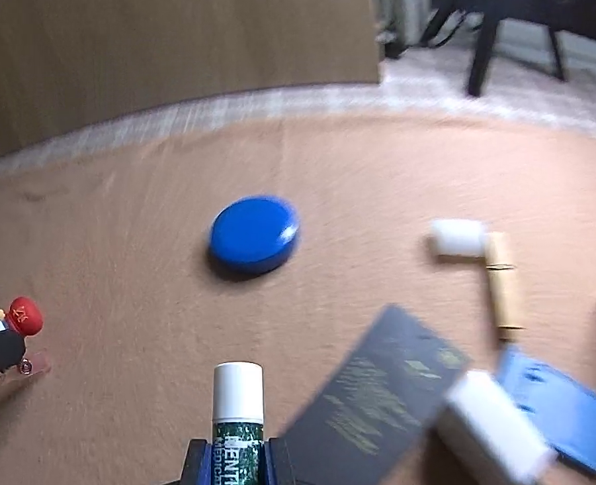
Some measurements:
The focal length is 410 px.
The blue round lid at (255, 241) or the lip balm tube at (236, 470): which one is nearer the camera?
The lip balm tube is nearer the lens.
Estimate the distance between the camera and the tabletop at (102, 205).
Its depth is about 282 millimetres.
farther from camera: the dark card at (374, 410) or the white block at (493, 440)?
The dark card is the more distant one.
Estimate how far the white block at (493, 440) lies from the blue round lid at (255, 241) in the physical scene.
Around 153 millimetres.
